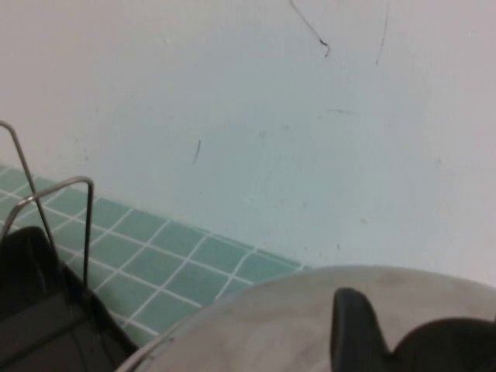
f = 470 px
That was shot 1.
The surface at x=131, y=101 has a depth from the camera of 0.458 m.
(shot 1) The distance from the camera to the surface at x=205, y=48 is 0.393 m.
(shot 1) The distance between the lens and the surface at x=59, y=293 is 0.389 m.
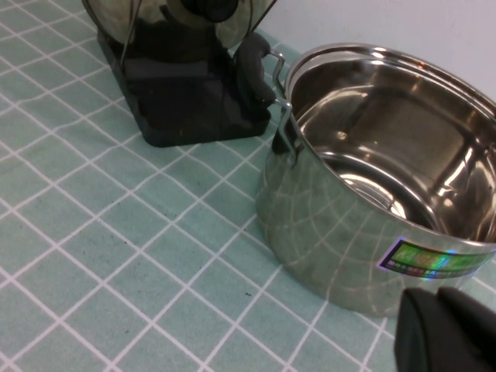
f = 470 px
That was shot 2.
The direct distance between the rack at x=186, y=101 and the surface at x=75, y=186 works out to 0.160 m.
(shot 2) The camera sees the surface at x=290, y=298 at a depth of 0.388 m.
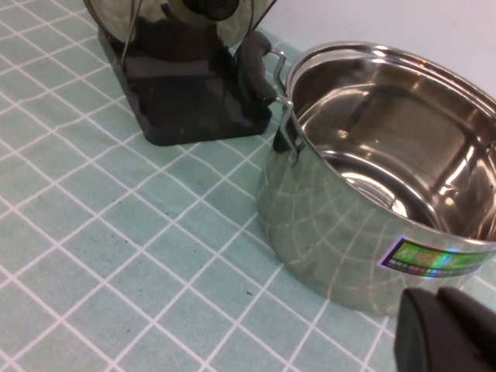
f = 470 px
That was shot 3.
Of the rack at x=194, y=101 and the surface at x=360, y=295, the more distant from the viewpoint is the rack at x=194, y=101.
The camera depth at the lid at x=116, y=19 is 0.466 m.
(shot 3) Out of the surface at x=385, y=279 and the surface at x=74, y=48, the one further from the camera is the surface at x=74, y=48.
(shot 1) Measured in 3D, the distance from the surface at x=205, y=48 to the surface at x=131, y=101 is 0.106 m.
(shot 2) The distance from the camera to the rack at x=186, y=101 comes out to 0.506 m.
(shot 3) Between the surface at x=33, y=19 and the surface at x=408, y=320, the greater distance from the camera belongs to the surface at x=33, y=19.
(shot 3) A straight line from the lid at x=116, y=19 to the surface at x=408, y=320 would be 0.442 m long.
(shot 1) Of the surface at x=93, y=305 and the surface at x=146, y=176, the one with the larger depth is the surface at x=146, y=176.
